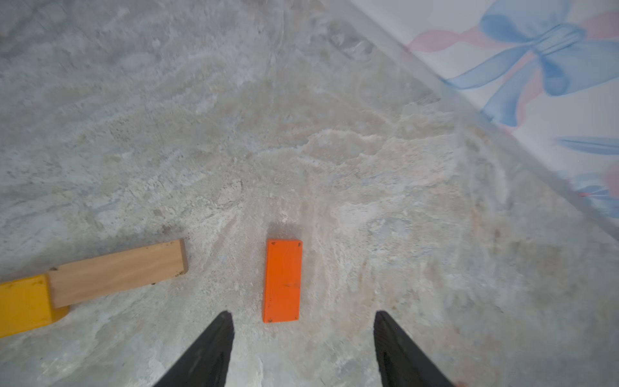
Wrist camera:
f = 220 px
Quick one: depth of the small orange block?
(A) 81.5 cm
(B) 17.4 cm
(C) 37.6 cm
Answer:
B
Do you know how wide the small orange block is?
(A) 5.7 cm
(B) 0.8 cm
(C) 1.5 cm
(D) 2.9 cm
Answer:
D
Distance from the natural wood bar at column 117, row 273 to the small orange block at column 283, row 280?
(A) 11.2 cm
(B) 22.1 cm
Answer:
A
